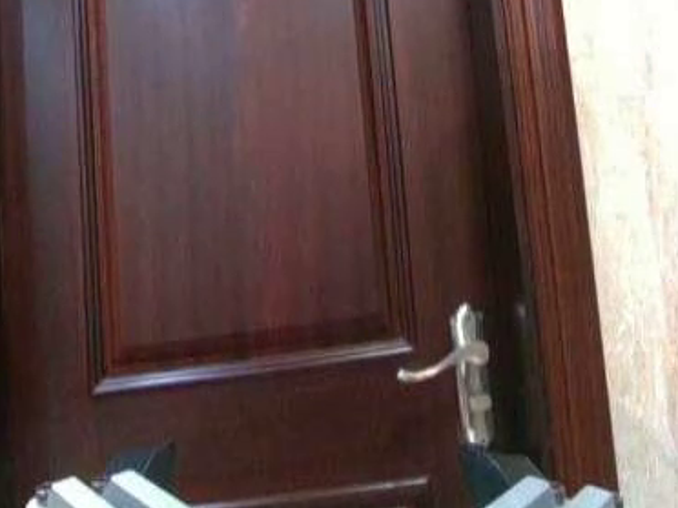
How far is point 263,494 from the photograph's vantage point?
2.542ft

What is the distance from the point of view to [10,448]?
75.8 centimetres

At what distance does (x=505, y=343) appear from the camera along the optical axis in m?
0.78

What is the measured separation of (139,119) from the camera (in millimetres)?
815

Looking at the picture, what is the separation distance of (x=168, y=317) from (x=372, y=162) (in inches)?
12.71

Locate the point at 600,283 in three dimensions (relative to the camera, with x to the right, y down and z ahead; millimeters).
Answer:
(302, 25, 712)

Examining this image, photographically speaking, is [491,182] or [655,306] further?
[491,182]

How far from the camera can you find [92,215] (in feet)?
2.62

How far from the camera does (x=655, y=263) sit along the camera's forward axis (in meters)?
0.71

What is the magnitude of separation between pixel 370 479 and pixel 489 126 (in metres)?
0.38

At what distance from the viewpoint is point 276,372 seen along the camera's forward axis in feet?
2.58

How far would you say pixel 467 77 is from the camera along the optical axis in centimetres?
83.0

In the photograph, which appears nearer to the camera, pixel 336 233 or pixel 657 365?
pixel 657 365

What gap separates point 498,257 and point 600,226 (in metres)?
0.13

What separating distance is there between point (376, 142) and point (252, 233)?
0.20 m

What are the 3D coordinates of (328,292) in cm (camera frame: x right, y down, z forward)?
(-1.5, 3.9, 80.3)

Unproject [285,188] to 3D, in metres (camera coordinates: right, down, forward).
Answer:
(-0.076, -0.068, 0.814)

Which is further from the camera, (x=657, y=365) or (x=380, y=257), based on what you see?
(x=380, y=257)

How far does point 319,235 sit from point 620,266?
1.205 feet

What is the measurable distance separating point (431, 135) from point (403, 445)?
31.6 cm

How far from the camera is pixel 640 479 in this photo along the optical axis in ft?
2.27
